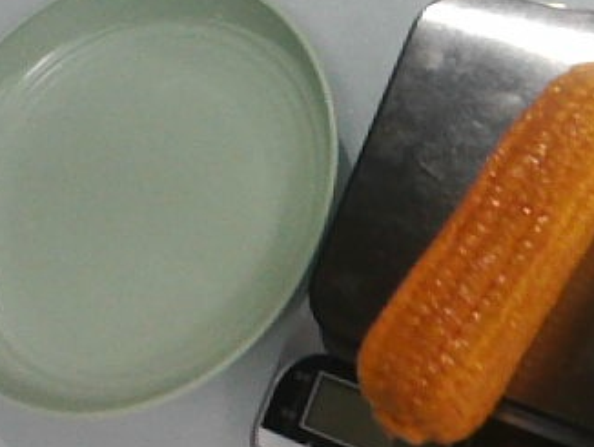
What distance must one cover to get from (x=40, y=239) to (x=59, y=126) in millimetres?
55

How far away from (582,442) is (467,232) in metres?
0.081

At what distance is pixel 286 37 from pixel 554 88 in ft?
0.431

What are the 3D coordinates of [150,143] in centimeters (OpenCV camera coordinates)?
(-6.5, -3.5, 40.7)

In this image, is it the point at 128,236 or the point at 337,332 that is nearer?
the point at 337,332

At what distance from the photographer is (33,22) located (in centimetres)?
42.5

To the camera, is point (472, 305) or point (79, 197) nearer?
point (472, 305)

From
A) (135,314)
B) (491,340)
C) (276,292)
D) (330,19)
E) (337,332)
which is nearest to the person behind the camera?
(491,340)

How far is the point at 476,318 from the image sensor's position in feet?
0.856

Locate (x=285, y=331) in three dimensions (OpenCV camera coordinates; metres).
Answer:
(-0.005, 0.043, 0.357)

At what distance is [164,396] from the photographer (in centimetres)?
33.4

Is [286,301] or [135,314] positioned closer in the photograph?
[286,301]

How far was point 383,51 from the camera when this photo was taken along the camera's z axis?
390 millimetres

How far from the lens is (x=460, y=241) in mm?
272

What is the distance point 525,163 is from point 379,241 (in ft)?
0.215

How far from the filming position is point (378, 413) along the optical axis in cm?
26.9

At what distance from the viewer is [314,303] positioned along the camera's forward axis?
31.9cm

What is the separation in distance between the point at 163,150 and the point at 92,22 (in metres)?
0.073

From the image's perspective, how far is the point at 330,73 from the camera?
396 millimetres

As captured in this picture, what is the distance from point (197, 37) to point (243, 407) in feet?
0.552

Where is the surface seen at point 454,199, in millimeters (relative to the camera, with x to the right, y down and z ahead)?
(56, -8, 316)

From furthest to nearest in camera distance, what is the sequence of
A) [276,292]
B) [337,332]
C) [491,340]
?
[276,292], [337,332], [491,340]

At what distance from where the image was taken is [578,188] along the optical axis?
0.877ft
